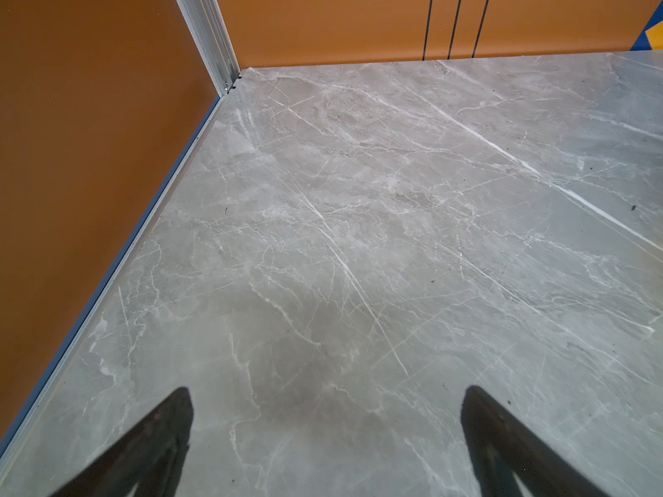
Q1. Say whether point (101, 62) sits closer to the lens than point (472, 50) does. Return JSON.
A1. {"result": true}

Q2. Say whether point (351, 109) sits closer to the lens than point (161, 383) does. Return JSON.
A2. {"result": false}

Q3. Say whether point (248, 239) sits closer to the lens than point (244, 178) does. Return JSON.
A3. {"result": true}

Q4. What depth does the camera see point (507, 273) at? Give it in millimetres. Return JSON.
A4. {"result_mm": 224}

